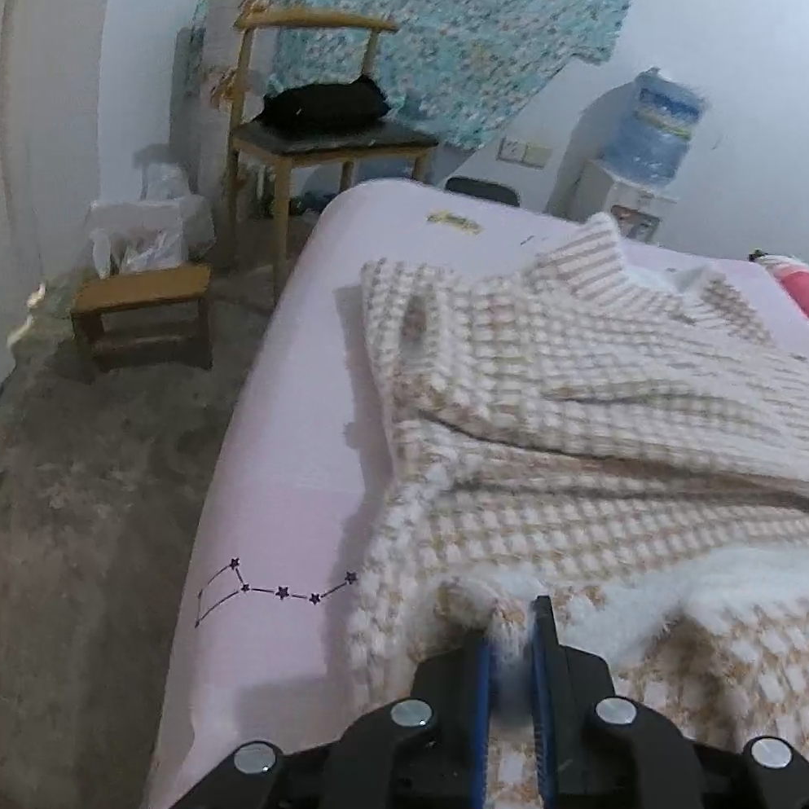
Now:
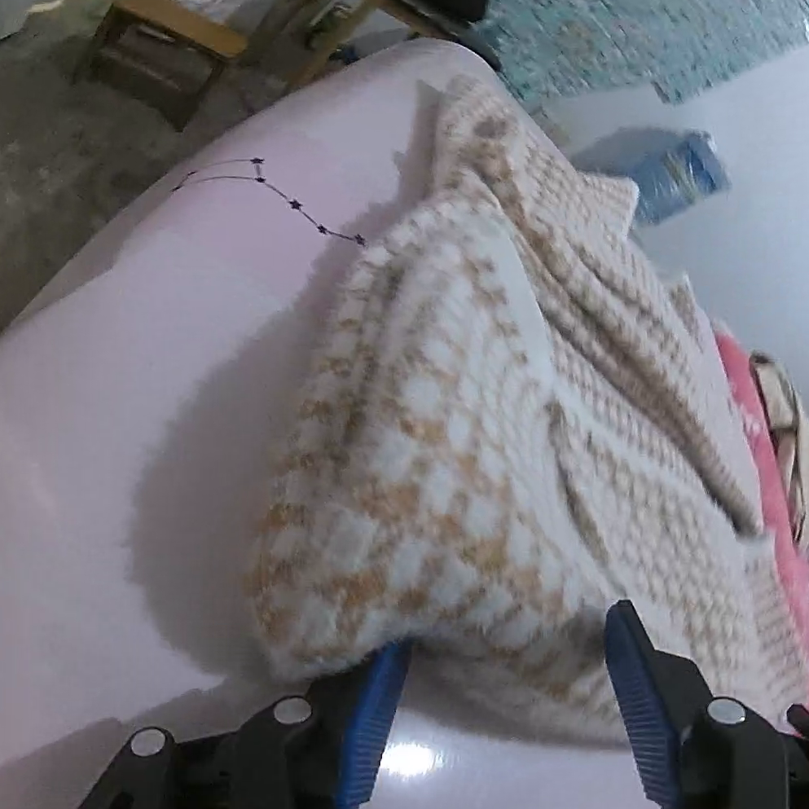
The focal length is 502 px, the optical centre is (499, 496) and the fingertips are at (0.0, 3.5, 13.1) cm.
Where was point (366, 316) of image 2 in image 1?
[372, 697]
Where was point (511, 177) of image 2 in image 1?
[447, 398]
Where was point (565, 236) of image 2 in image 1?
[543, 392]
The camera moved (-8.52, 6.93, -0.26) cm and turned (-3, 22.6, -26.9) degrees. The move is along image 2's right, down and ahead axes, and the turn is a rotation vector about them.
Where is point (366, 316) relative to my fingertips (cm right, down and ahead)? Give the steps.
Same point in image 1: (372, 697)
Lens distortion: noticeable, but triangulation still works here
Corrected for the turn = (372, 697) rotated by (3, -22.6, 26.9) degrees = (37, 564)
Parallax in x = 37 - 366 = -329 px
Pixels from centre = 37 - 499 = -462 px
Depth = (focal length * move right - pixels from centre * move ahead) / parallax = (502 * (-8.52) - (-462) * (-0.26)) / (-329) = (-4277.04 - 120.12) / (-329) = -4397.16 / (-329) = 13.4 cm
Right of the camera ~ -3.8 cm
Down from the camera ~ -5.2 cm
Offset = (right, down, depth) - fingertips = (-3.8, -5.2, 13.4) - (0.0, 3.5, 13.1) = (-3.8, -8.7, 0.3) cm
Between the fingers? no
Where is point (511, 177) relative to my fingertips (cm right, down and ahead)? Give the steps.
Same point in image 1: (447, 398)
Lens distortion: noticeable, but triangulation still works here
Corrected for the turn = (447, 398) rotated by (3, -22.6, 26.9) degrees = (299, 295)
Parallax in x = 299 - 511 = -212 px
Pixels from centre = 299 - 499 = -200 px
Depth = (focal length * move right - pixels from centre * move ahead) / parallax = (502 * (-8.52) - (-200) * (-0.26)) / (-212) = (-4277.04 - 52) / (-212) = -4329.04 / (-212) = 20.4 cm
Right of the camera ~ 0.5 cm
Down from the camera ~ -15.2 cm
Offset = (right, down, depth) - fingertips = (0.5, -15.2, 20.4) - (0.0, 3.5, 13.1) = (0.5, -18.7, 7.3) cm
Between the fingers? no
